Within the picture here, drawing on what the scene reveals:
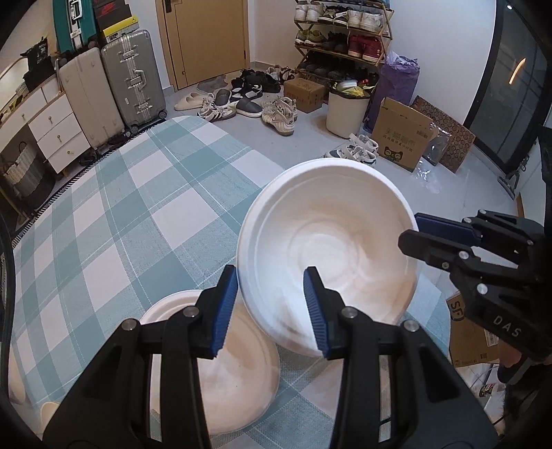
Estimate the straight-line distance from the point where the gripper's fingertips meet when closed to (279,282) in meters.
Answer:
0.019

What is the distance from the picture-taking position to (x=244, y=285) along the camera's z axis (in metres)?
0.119

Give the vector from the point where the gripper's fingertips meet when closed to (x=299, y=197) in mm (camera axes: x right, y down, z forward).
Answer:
(21, -48, 21)

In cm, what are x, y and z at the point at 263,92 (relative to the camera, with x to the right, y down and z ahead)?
(-7.7, -117.6, 178.4)

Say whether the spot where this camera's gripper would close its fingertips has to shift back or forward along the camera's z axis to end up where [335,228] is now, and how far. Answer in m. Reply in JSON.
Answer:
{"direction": "forward", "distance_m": 0.038}

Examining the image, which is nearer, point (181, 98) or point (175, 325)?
point (175, 325)

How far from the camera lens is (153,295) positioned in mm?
246

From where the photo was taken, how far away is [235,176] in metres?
0.373

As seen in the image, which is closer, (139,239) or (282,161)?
(139,239)

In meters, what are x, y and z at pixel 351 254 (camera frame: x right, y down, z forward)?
(0.067, 0.034, 0.167)

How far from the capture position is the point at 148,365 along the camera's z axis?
5.3cm

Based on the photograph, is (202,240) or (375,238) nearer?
(375,238)

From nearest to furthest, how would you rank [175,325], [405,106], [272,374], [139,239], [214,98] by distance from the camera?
[175,325]
[272,374]
[139,239]
[405,106]
[214,98]

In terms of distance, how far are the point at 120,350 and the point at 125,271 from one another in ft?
0.919

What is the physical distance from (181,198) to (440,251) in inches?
14.33

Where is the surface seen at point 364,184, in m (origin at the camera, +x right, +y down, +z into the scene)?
(0.071, -0.023, 0.148)

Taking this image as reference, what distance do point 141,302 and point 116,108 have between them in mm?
1785

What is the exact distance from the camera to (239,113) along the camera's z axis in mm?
1525

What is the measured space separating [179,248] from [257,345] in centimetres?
18.4

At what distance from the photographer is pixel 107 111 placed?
3.849 feet

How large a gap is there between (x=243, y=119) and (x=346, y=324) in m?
1.609

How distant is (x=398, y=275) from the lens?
0.468 ft

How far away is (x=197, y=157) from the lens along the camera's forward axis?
409 millimetres

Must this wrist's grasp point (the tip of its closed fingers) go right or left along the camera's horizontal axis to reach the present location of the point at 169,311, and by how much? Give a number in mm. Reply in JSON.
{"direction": "left", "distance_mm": 109}

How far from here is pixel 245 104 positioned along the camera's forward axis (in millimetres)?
1510

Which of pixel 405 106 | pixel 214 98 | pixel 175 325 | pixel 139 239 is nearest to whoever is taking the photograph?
pixel 175 325

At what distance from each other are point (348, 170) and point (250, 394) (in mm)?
237
